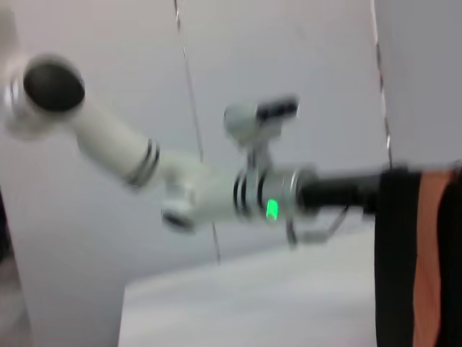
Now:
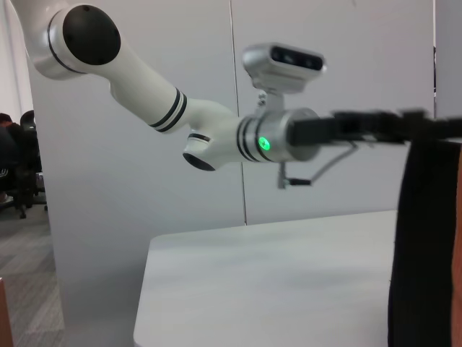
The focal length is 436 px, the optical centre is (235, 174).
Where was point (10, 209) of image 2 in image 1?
out of view
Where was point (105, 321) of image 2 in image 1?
out of view
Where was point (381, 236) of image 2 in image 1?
[349, 261]
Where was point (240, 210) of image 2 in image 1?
[212, 248]
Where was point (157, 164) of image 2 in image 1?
[125, 212]
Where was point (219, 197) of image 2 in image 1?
[191, 238]
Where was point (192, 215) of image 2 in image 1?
[165, 259]
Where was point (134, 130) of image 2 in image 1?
[100, 181]
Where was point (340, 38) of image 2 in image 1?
[290, 76]
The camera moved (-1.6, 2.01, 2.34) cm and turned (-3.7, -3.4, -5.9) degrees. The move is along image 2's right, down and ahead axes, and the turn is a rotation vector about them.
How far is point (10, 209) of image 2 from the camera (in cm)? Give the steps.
Match in image 1: out of view, so can't triangulate
Depth by eye ≈ 385.9 cm
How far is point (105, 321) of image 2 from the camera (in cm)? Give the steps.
Match in image 1: out of view, so can't triangulate
Depth by eye ≈ 91.8 cm
